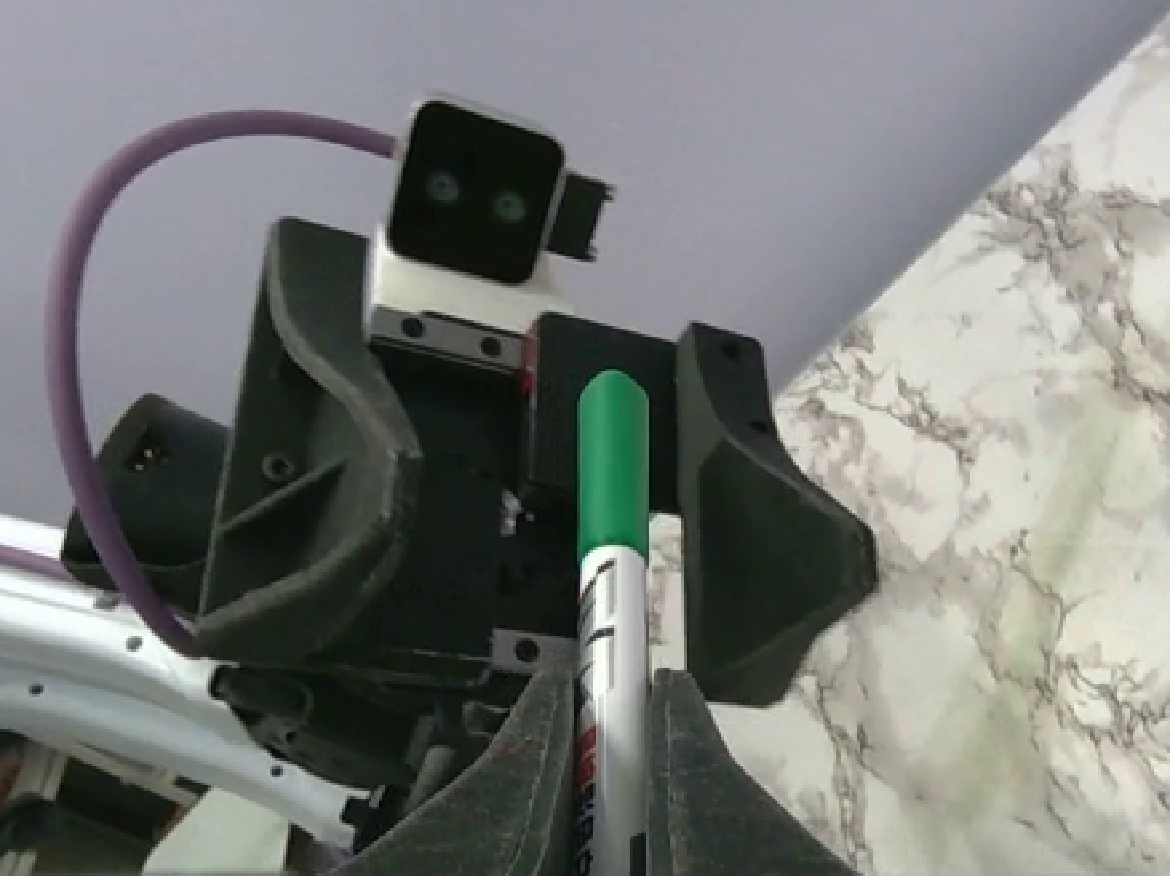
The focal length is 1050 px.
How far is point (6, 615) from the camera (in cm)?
37.8
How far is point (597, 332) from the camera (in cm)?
26.9
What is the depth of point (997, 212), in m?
0.641
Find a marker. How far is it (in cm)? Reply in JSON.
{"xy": [610, 805], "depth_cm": 11.6}
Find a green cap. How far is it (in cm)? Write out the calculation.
Pixel: (615, 404)
Endpoints: (578, 464), (647, 464)
Apparent size = 647 − 578 = 69 px
Physical size ≈ 1.1 cm
Distance from the camera = focal length × physical size ÷ apparent size = 1050 × 1.1 ÷ 69 = 16.7 cm
